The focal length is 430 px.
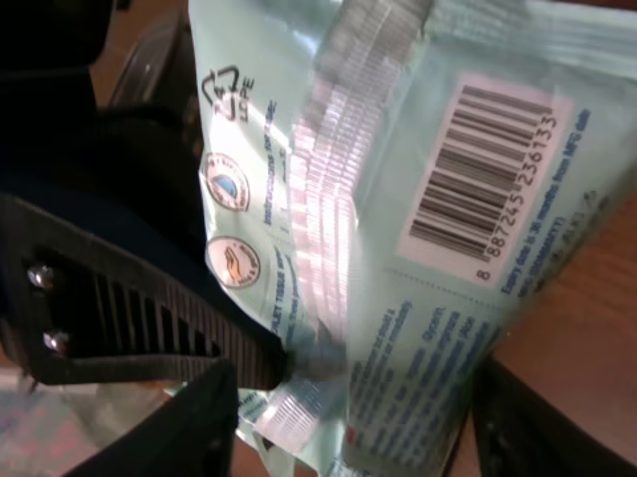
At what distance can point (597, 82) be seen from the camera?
0.063 m

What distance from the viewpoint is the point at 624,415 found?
0.271 metres

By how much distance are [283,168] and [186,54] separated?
1.325ft

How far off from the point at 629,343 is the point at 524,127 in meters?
0.295

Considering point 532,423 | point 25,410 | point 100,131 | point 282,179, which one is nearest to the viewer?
point 532,423

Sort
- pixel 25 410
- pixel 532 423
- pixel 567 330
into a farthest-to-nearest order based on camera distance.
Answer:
pixel 25 410 → pixel 567 330 → pixel 532 423

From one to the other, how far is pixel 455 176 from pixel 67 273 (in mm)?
97

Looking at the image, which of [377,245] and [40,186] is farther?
[40,186]

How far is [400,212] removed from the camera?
76 mm

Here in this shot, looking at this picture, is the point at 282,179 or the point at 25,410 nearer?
the point at 282,179

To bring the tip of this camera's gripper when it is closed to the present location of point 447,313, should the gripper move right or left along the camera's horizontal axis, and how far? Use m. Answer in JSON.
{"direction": "right", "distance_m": 0.018}

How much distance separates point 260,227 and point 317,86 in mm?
32

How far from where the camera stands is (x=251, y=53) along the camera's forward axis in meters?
0.080

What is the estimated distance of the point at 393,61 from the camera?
0.072m

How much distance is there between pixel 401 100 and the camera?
0.072 m

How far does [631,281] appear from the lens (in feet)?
0.952

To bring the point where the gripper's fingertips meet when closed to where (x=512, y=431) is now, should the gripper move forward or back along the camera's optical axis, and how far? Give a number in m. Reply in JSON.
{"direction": "back", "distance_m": 0.024}

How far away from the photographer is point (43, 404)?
84.1 cm

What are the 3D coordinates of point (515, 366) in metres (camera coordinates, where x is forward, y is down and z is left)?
(0.338, 0.104, -0.160)

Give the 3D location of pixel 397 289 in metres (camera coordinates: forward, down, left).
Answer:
(0.080, 0.010, -0.015)

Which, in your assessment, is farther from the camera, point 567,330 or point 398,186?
point 567,330

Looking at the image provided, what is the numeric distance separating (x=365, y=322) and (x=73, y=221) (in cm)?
7.1

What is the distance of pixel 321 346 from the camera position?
95 millimetres

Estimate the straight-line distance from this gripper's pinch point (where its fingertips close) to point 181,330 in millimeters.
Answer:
43

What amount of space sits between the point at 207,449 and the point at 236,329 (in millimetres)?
26

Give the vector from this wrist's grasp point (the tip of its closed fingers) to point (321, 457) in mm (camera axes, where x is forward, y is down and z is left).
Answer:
(11, 20, 5)

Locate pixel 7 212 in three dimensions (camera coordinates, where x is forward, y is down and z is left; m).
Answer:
(0.103, -0.006, 0.072)
